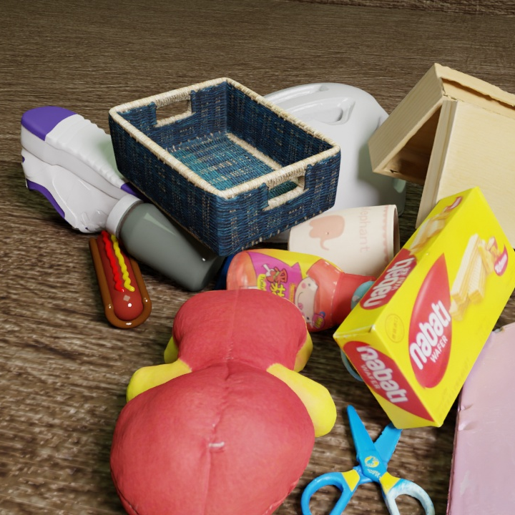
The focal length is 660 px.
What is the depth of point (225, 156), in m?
0.599
